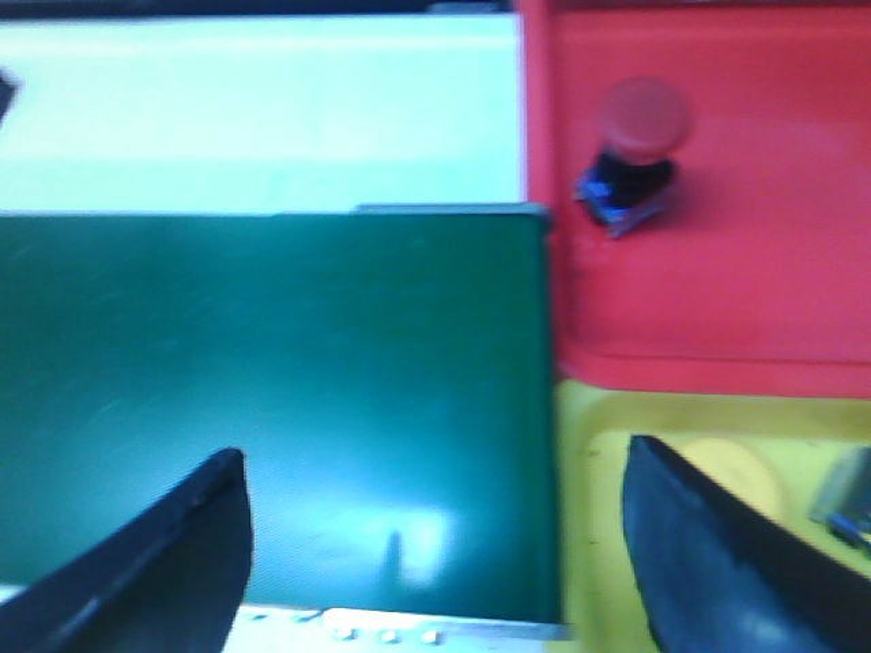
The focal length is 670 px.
gripper lateral delta to the red tray at (739, 291): right: 14.4 cm
the red tray at (739, 291) depth along approach from fingertips: 21.1 cm
the yellow tray at (796, 434) lateral position vs fingertips: right: 15.6 cm
